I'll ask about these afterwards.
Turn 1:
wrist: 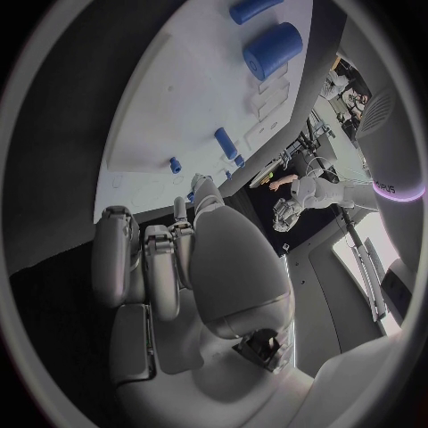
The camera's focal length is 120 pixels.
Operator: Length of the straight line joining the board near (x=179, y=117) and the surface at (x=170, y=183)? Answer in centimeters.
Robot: Close to 12.2 cm.
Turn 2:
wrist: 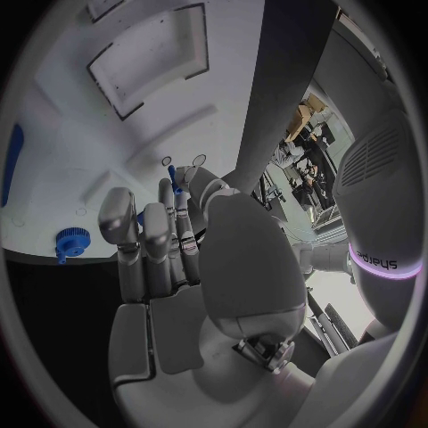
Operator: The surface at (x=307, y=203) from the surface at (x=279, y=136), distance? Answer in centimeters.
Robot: About 319.6 cm.
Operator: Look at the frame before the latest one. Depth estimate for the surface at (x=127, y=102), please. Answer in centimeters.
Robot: 6.3 cm from the camera.
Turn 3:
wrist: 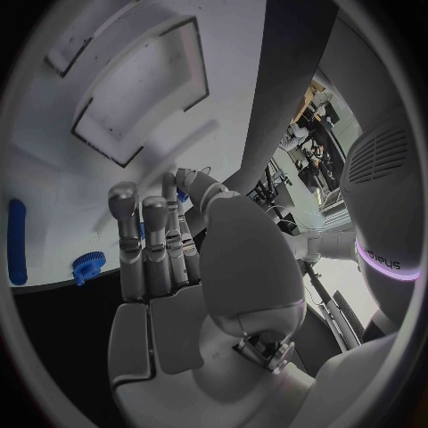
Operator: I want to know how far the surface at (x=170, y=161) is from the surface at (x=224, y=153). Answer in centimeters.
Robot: I get 8.7 cm.
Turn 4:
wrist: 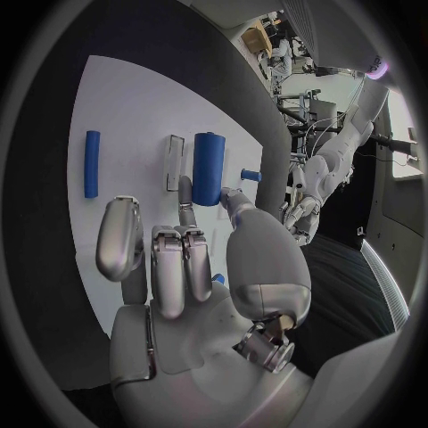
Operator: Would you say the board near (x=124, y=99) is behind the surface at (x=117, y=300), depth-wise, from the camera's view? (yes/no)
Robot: No
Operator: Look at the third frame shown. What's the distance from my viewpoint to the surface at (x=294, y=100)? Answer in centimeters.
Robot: The depth is 15.0 cm.
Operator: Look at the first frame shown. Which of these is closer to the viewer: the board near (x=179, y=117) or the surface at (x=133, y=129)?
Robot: I'd say the surface at (x=133, y=129).
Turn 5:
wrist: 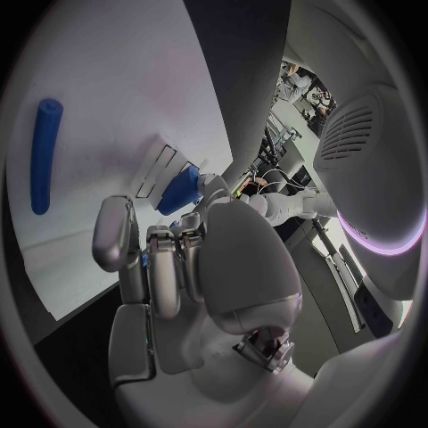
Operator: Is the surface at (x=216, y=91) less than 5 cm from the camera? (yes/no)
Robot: No
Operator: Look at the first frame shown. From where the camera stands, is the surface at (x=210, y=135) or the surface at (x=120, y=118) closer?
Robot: The surface at (x=120, y=118) is the nearer one.
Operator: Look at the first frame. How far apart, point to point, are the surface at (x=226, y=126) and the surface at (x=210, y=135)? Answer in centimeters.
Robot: My estimate is 2.9 cm.
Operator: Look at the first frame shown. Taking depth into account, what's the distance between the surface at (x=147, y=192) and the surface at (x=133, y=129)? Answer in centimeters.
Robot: Close to 11.9 cm.
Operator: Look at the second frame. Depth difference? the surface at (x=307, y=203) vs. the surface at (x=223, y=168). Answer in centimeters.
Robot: Something like 225.6 cm.
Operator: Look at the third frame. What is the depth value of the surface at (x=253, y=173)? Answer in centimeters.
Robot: I'd say 39.0 cm.
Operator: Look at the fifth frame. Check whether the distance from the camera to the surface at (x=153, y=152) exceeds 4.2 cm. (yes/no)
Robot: Yes
